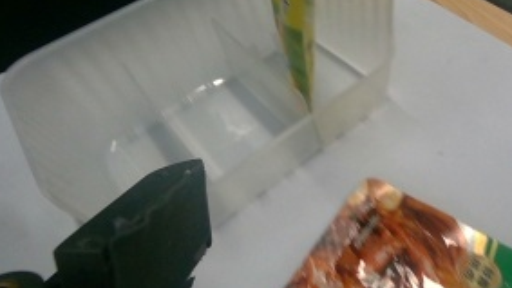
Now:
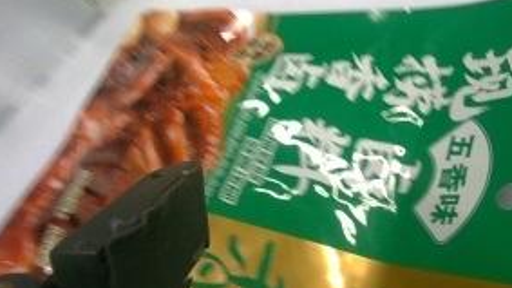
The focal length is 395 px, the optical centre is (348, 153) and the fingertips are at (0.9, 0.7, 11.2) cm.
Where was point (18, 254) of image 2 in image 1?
out of view
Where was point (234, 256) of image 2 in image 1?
out of view
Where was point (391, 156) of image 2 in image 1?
out of view
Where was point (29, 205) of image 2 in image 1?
out of view
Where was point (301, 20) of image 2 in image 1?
out of view
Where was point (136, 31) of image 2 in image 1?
[362, 194]
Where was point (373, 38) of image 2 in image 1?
out of view
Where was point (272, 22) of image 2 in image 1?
[491, 247]
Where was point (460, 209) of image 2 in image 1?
out of view
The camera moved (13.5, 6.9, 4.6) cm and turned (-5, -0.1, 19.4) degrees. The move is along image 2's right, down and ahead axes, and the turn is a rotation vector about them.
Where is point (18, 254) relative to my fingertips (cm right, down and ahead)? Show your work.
Same point in image 1: out of view, so can't triangulate
Estimated depth: about 16.9 cm
Right of the camera: about -14.3 cm
Down from the camera: about 4.4 cm
Offset = (right, down, depth) - fingertips = (-14.3, 4.4, 16.9) - (0.9, 0.7, 11.2) = (-15.2, 3.7, 5.7) cm
Between the fingers? no
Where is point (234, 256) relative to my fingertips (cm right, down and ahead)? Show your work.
Same point in image 1: out of view, so can't triangulate
Estimated depth: about 13.7 cm
Right of the camera = (x - centre x) * depth / focal length = (234 - 348) * 13.7 / 395 = -4.0 cm
Down from the camera = (y - centre y) * depth / focal length = (256 - 153) * 13.7 / 395 = 3.6 cm
Offset = (right, down, depth) - fingertips = (-4.0, 3.6, 13.7) - (0.9, 0.7, 11.2) = (-4.9, 2.9, 2.5) cm
Between the fingers? no
